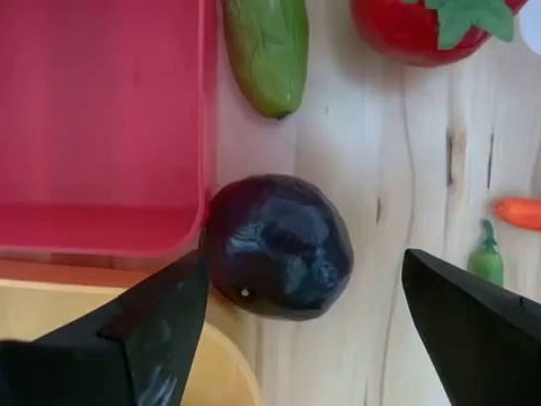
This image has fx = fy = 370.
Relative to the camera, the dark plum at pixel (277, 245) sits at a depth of 14.0 centimeters.
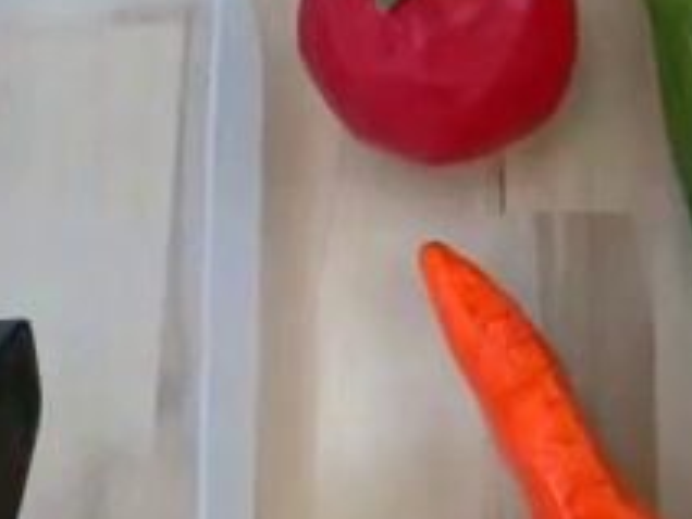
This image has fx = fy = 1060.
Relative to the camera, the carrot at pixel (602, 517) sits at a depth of 24.2 centimeters.
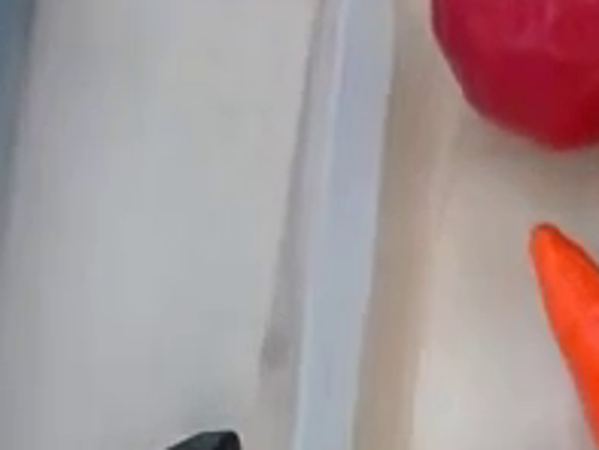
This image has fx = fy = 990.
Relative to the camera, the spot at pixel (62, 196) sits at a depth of 31.0 centimeters.
